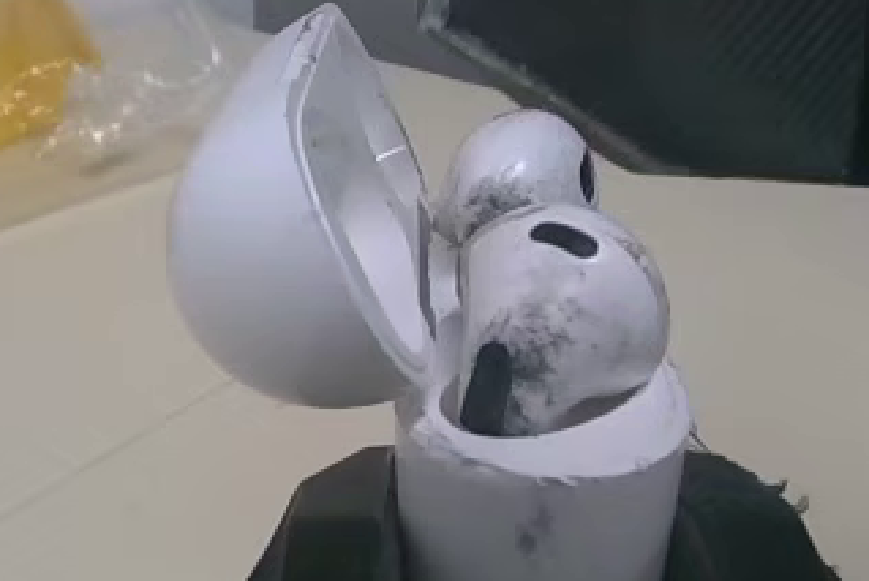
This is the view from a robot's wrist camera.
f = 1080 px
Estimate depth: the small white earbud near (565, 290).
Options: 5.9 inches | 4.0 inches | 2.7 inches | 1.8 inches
2.7 inches

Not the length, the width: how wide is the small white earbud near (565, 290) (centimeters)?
1.4 centimeters

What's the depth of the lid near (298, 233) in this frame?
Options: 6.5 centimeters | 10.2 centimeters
6.5 centimeters

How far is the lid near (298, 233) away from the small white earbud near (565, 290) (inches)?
0.7 inches

